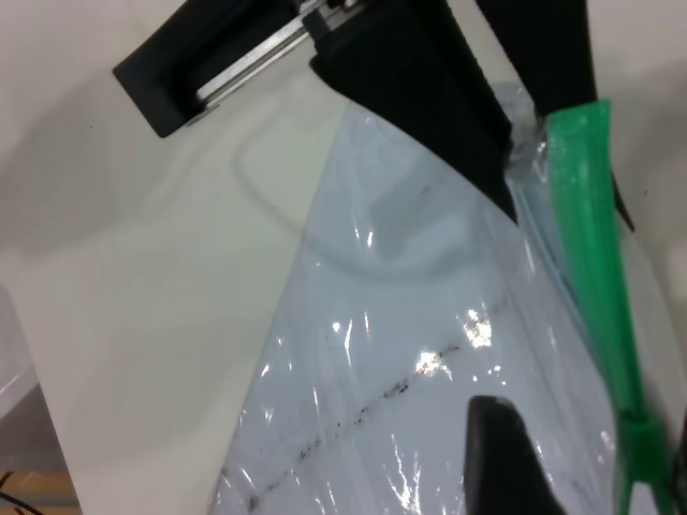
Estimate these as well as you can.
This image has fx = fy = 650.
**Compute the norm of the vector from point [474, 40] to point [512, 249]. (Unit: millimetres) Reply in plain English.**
From point [474, 40] to point [512, 249] it is 98 millimetres.

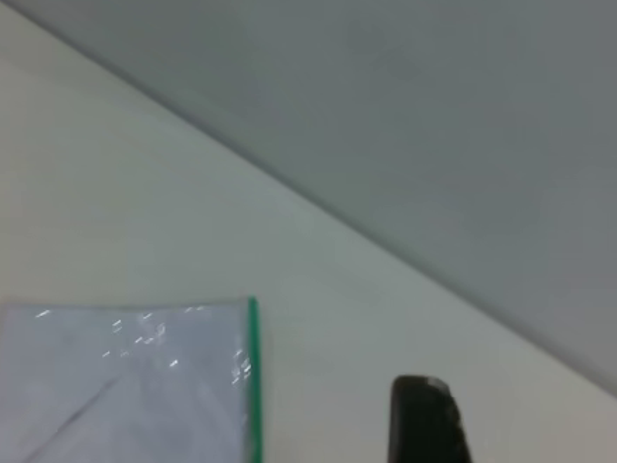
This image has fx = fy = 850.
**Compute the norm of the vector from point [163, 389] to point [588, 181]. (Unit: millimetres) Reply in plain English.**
From point [163, 389] to point [588, 181] it is 389 millimetres.

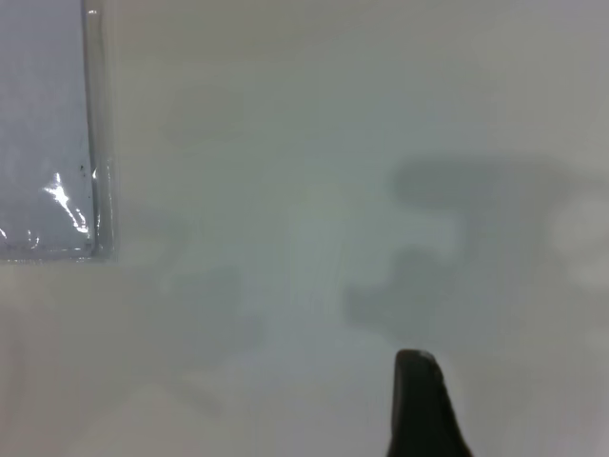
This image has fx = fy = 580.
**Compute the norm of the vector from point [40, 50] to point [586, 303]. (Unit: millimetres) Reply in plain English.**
From point [40, 50] to point [586, 303] it is 361 millimetres.

